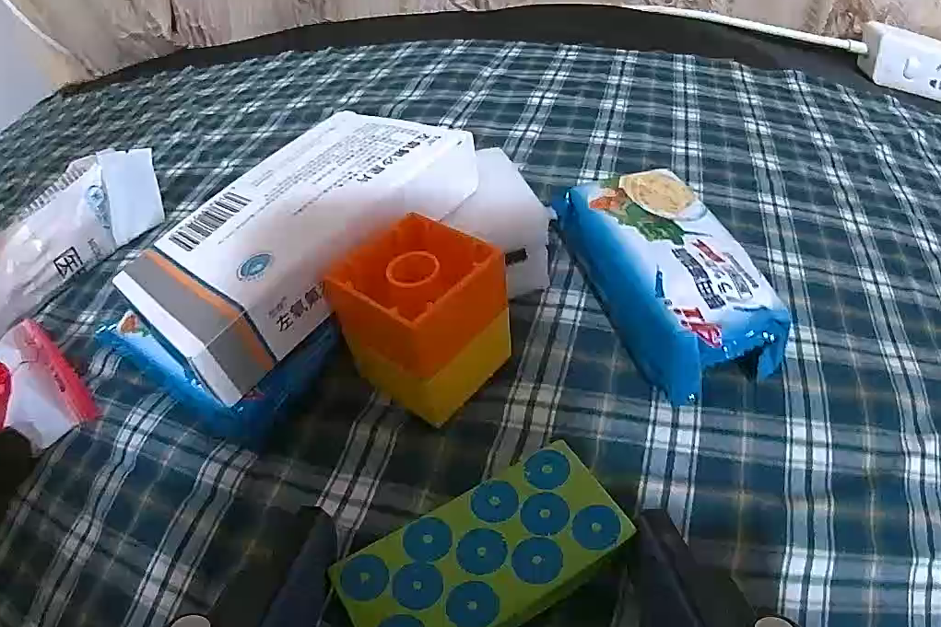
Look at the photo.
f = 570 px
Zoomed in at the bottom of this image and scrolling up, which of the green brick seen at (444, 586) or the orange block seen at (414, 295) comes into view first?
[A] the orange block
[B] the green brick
[B]
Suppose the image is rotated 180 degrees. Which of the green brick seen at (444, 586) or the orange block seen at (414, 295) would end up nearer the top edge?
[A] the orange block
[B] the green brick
[B]
